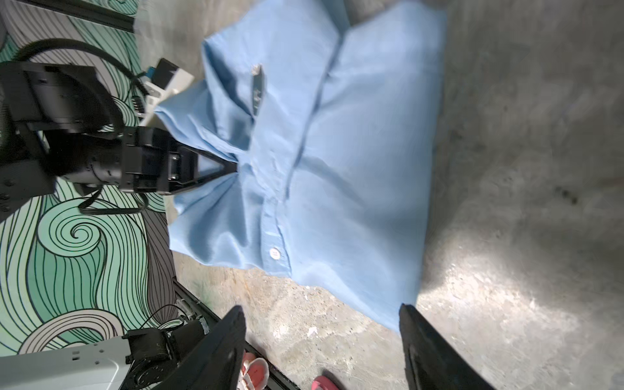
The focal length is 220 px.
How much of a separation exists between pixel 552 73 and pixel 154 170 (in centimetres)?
31.3

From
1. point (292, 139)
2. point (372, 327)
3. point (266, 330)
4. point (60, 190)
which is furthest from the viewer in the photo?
point (60, 190)

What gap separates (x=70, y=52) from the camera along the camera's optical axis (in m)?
0.572

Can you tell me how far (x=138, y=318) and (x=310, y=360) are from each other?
0.686 meters

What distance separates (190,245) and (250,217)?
2.78 inches

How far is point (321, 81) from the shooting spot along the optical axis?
0.113 m

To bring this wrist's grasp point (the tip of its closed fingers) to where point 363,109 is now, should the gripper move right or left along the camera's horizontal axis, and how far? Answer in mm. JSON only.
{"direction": "right", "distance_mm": 22}

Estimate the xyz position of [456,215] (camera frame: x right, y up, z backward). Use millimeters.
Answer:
(78, -13, -127)

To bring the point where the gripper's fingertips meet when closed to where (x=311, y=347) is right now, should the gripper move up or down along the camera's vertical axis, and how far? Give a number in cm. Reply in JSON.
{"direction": "down", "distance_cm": 11.0}

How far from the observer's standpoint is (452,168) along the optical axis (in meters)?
0.125

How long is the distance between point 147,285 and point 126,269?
74 mm

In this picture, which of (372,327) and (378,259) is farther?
(372,327)

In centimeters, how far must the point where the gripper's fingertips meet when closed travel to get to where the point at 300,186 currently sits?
6.7

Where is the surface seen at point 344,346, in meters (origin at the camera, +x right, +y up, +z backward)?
(0.022, -0.136, -0.205)

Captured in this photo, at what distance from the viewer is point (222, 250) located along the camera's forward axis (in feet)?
0.714

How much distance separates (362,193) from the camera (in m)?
0.111

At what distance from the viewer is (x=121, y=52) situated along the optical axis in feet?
2.127

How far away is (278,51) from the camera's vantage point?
12.6 centimetres

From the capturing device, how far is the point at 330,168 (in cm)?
11.8

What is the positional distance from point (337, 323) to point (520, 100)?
0.204 metres

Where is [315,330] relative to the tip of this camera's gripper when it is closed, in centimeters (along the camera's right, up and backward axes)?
(-0.4, -8.7, -13.8)

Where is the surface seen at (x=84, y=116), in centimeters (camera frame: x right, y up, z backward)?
(-25.1, 7.5, -23.3)

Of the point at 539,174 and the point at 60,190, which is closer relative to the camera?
the point at 539,174

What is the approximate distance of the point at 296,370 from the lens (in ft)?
0.880

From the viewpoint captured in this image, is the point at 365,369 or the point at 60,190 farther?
the point at 60,190

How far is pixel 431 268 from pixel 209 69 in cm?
22.9

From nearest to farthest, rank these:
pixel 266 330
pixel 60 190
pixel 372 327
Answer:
pixel 372 327 < pixel 266 330 < pixel 60 190
